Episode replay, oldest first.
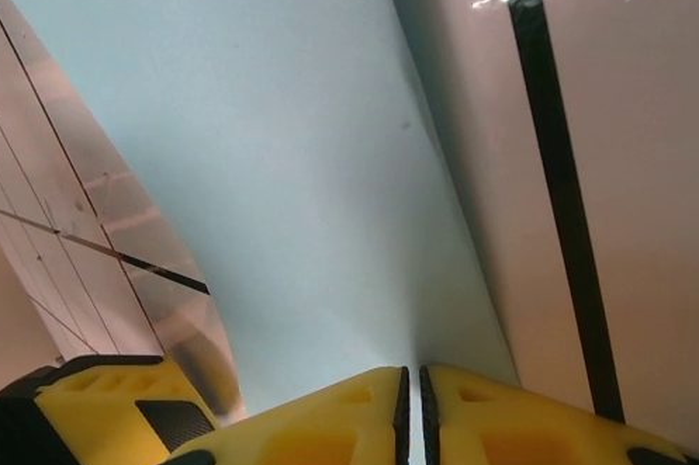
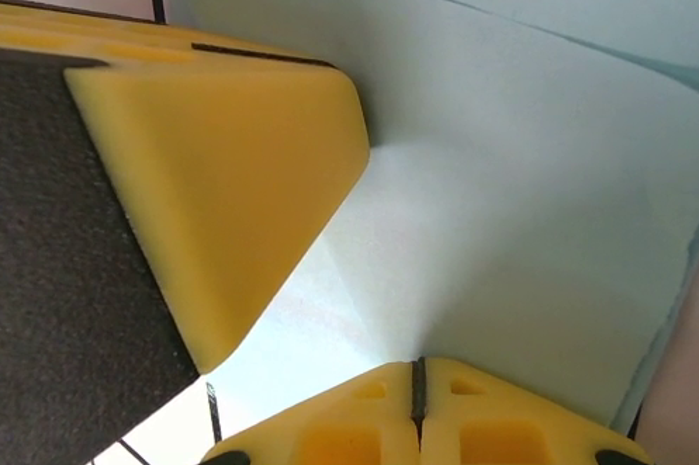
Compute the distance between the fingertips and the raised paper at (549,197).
43 mm
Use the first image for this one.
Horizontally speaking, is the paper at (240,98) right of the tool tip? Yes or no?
no
